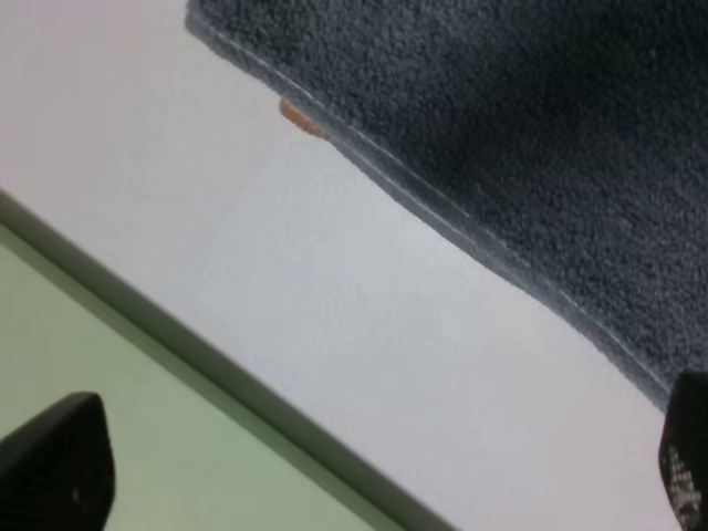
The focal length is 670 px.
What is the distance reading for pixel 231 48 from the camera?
0.568ft

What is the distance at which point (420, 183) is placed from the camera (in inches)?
6.63

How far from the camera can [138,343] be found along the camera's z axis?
268 millimetres

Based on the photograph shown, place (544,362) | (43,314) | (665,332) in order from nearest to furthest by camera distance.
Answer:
1. (665,332)
2. (544,362)
3. (43,314)

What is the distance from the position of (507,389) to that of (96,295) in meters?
0.168

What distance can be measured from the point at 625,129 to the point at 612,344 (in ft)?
0.160

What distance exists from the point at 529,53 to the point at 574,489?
13.1 cm

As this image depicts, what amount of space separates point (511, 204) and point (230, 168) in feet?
0.331

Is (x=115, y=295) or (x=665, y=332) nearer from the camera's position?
(x=665, y=332)

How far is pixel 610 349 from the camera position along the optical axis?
6.15 inches

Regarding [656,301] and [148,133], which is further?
[148,133]

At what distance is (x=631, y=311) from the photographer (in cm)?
15.5

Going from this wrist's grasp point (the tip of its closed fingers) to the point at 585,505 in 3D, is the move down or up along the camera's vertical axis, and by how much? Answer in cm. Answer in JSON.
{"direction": "down", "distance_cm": 4.2}

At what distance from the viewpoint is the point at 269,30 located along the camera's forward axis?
0.171 m

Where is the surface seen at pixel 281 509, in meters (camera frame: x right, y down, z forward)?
(-0.031, 0.093, 0.263)

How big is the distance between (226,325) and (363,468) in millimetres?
72

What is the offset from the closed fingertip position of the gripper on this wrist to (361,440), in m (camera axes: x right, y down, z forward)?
(-0.003, 0.031, 0.116)

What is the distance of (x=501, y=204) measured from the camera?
0.164 m

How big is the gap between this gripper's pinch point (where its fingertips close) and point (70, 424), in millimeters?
52

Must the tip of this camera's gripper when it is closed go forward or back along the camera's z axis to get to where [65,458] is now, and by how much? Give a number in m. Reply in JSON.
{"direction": "back", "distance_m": 0.021}

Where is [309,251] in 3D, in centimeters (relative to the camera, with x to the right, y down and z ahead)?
(-1.7, -0.6, 22.0)

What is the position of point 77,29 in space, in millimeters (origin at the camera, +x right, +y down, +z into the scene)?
(-96, -82, 230)

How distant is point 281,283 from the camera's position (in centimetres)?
23.0

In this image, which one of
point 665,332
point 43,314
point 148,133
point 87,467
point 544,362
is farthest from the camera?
point 43,314

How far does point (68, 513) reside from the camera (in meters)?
0.104

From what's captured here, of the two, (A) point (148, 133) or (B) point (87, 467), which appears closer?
(B) point (87, 467)

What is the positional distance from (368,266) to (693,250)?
9.4 cm
